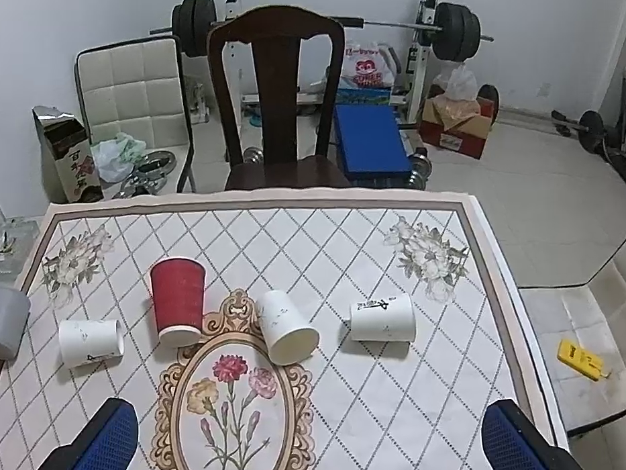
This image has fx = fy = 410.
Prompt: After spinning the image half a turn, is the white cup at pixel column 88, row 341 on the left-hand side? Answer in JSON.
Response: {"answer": "no"}

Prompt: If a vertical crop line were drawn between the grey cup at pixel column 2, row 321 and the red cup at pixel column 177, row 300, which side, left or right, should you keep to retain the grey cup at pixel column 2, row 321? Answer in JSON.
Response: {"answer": "left"}

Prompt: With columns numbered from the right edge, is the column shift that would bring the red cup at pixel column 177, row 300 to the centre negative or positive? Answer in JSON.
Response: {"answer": "negative"}

